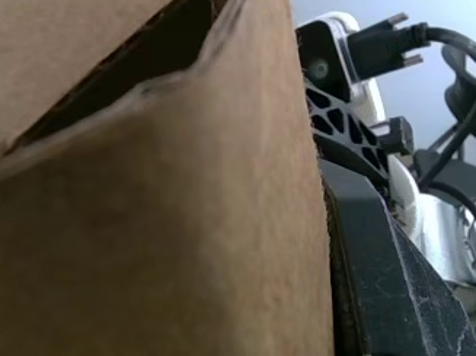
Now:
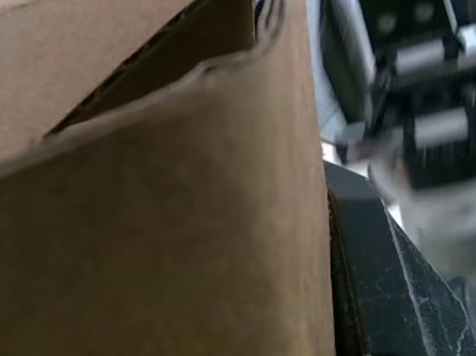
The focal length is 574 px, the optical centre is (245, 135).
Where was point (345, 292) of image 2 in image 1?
on the gripper
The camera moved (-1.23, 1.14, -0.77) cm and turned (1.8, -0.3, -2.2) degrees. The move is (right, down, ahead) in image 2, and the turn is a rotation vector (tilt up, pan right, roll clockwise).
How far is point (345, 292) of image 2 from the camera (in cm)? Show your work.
In image 1: it moves with the camera, so can't triangulate
Estimated depth ≈ 6.5 cm
